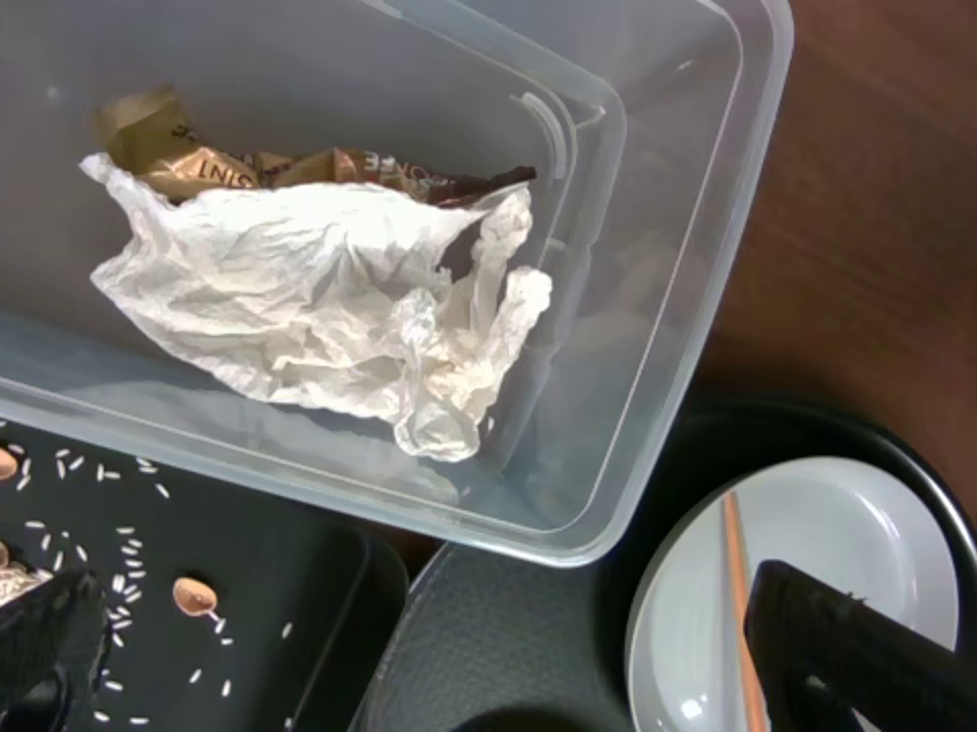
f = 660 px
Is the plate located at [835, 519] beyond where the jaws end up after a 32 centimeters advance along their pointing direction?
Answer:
No.
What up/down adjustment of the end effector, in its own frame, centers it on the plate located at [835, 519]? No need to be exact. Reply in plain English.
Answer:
Go 15 centimeters down.
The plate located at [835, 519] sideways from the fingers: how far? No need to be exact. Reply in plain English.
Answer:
Roughly 21 centimeters right.
